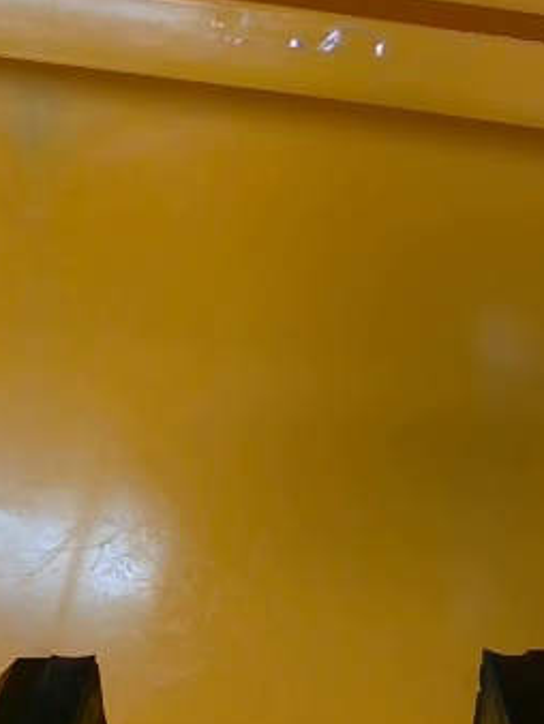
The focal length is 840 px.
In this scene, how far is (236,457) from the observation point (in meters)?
0.254

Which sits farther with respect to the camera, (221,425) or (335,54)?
(221,425)

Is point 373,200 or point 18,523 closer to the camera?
point 373,200

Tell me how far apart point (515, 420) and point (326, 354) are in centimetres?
6.1

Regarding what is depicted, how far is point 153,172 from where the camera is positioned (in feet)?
0.714

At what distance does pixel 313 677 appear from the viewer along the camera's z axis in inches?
11.39

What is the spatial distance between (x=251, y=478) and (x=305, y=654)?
0.069 metres

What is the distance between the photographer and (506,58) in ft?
0.484

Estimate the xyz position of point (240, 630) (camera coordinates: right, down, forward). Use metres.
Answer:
(-0.010, 0.086, 0.281)

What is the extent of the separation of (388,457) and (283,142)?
0.099 metres

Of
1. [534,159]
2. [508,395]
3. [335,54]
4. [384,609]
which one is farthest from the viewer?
[384,609]

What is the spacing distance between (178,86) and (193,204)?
0.101 feet

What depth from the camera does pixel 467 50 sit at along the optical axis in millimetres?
147

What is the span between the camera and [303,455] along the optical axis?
0.834ft

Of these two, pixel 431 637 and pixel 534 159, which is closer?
pixel 534 159

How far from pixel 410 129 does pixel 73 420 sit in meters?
0.125

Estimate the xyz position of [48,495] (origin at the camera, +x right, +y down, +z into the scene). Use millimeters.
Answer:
(-67, 39, 258)

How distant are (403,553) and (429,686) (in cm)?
5.5

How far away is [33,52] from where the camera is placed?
0.146 metres

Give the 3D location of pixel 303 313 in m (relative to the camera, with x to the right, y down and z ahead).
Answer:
(0.009, -0.014, 0.235)

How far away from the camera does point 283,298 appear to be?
0.233 m

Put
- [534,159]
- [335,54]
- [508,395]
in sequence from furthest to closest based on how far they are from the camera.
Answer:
[508,395] > [534,159] > [335,54]

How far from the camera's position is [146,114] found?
21.1 cm
